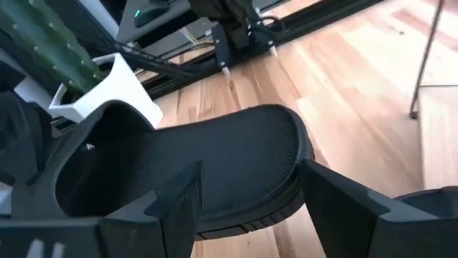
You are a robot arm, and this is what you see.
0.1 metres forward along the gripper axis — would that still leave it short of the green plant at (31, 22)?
yes
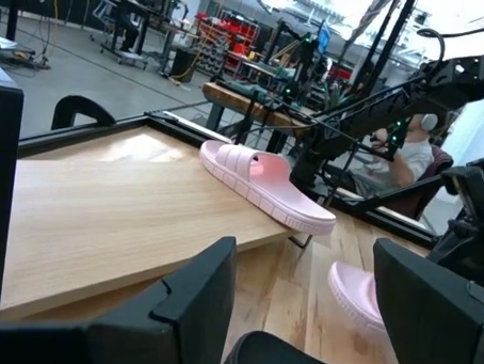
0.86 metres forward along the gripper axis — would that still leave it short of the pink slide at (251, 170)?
no
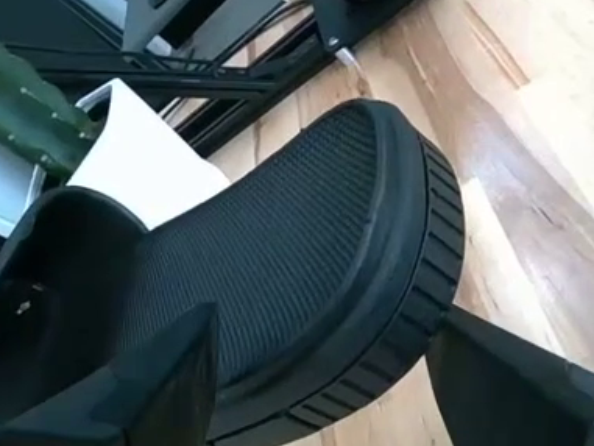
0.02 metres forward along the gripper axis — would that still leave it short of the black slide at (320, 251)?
no
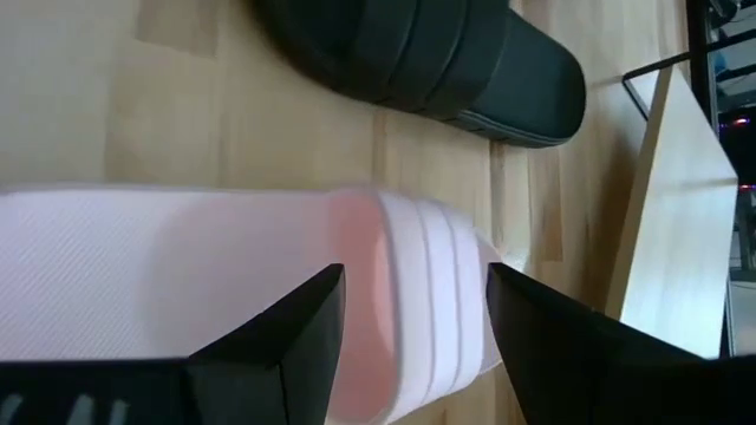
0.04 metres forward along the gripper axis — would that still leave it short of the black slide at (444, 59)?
yes
